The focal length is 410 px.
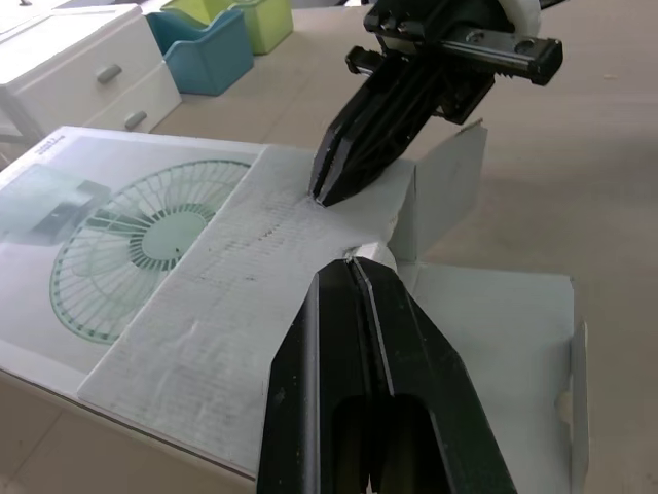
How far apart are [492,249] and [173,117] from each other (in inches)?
14.66

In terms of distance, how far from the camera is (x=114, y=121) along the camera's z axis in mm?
385

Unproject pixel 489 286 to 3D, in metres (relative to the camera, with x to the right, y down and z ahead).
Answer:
(0.095, 0.024, 0.236)

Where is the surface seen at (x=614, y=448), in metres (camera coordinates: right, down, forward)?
(0.122, 0.087, 0.170)

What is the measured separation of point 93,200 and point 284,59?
383mm

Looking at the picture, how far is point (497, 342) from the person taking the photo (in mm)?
211

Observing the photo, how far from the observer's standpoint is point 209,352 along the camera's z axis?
13.5 cm

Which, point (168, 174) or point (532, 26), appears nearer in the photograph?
point (532, 26)

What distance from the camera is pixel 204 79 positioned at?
44.4cm

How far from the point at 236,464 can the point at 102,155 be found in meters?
0.204

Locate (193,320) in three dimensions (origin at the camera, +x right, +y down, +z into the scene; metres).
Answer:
(-0.049, 0.027, 0.146)

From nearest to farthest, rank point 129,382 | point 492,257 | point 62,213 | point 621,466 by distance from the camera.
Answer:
point 129,382 → point 621,466 → point 62,213 → point 492,257

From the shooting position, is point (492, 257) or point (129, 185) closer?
point (129, 185)

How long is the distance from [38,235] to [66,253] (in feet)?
0.086

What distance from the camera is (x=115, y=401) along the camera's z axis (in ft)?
0.418

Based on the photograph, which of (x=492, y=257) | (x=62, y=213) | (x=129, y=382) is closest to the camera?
(x=129, y=382)

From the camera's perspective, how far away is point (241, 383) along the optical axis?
125 millimetres

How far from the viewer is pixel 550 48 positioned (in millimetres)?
138

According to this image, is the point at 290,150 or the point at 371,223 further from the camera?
the point at 290,150

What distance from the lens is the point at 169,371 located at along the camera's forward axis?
132mm

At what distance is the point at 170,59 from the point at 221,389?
428 mm

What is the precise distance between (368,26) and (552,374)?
18.3cm

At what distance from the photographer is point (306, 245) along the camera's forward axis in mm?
163
